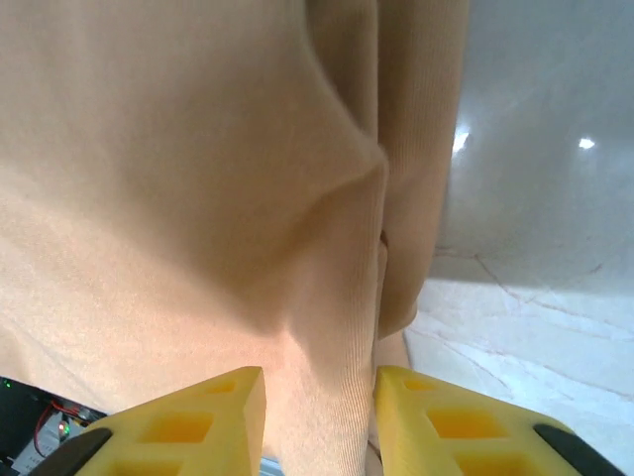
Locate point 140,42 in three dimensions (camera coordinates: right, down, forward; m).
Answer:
(-0.038, -0.044, 0.086)

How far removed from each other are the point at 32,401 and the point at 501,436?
485 millimetres

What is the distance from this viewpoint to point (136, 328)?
15.6cm

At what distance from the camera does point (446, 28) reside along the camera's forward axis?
0.205ft

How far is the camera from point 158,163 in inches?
4.10

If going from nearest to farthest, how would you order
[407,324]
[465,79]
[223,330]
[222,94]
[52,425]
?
1. [465,79]
2. [222,94]
3. [407,324]
4. [223,330]
5. [52,425]

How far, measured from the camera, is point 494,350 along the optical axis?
11.2cm

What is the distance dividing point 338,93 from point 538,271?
0.059 meters

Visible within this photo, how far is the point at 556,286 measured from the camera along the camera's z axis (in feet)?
0.290

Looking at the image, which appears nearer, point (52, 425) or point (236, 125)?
point (236, 125)

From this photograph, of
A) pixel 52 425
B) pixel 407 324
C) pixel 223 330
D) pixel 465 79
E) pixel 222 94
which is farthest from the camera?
pixel 52 425

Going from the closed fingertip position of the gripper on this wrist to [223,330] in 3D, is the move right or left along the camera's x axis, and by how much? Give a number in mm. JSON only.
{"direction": "left", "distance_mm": 32}

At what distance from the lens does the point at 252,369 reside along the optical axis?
0.087 m

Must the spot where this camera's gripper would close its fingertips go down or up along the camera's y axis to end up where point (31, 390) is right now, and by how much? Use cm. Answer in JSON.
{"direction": "down", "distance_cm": 12.2}

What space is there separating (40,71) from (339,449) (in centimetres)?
12.9

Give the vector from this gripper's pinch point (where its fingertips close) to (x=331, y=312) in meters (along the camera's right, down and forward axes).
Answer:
(0.003, -0.017, 0.002)

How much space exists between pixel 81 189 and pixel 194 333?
0.062m

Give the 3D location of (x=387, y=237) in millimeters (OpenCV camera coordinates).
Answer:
(18, 0, 92)

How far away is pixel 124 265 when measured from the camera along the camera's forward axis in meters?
0.136

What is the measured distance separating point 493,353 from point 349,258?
0.193ft

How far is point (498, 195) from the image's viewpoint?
0.257 ft

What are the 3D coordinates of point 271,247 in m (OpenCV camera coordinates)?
(-0.011, 0.002, 0.106)

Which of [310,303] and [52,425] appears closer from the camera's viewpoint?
[310,303]

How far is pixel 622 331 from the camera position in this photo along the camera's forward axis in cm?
9.1

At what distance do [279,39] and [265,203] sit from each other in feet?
0.129

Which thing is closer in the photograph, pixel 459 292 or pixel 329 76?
pixel 329 76

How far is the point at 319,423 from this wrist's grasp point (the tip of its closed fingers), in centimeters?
2.0
